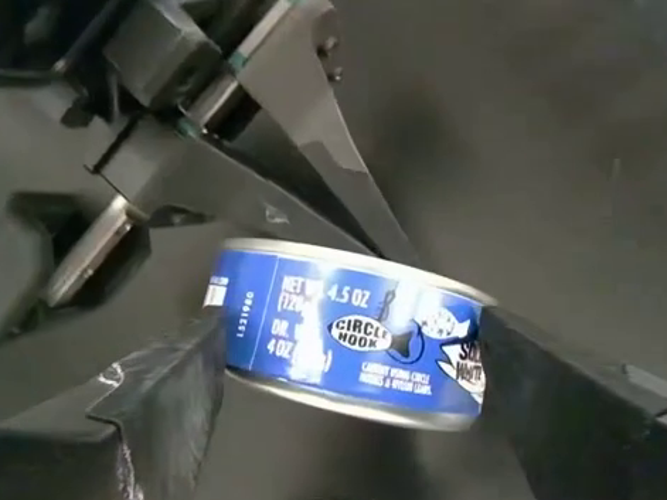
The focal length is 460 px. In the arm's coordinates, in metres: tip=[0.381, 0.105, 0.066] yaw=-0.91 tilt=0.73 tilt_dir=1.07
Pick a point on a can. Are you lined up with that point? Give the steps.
Can: pixel (353, 325)
Spot straight below the gripper: (365, 330)
Error right in the image ≈ 0.001 m
Error up in the image ≈ -0.001 m
Image right, in the arm's axes = (cos(yaw), sin(yaw)) = (cos(-0.91), sin(-0.91)) = (0.614, -0.790)
Image up, in the arm's axes = (-sin(yaw), cos(yaw)) = (0.790, 0.614)
Move = error right × image right + error up × image up = 0.001 × (0.614, -0.790) + (-0.001) × (0.790, 0.614) = (0.000, -0.001) m
Target = tip + move = (0.381, 0.105) + (0.000, -0.001) = (0.381, 0.104) m
Length of the move = √(0.000² + (-0.001)²) = 0.001 m
Lined up (within 0.02 m)? 0.001 < 0.02, so yes
